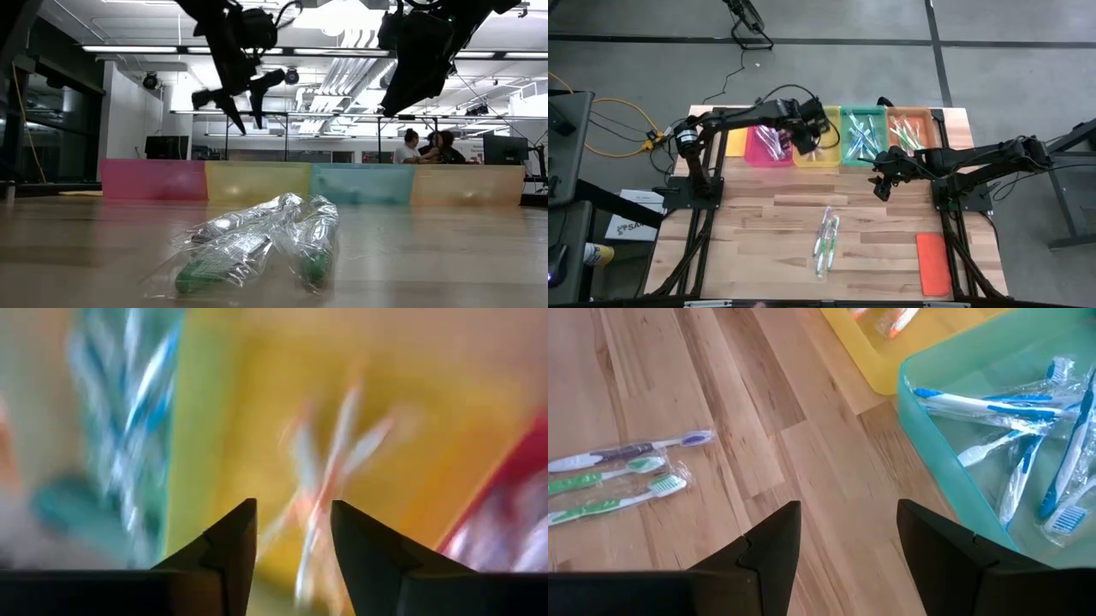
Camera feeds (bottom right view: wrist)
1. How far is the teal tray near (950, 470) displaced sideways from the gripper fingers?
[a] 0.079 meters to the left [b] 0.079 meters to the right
b
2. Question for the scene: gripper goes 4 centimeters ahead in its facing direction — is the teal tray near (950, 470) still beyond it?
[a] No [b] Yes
b
